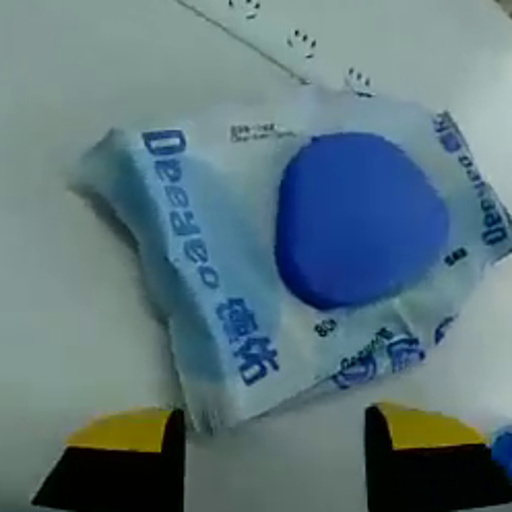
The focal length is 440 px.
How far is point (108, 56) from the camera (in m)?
0.20
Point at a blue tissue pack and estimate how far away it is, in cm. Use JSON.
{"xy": [195, 184], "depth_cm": 17.3}
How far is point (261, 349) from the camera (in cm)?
15.9
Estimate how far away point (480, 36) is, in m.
0.57
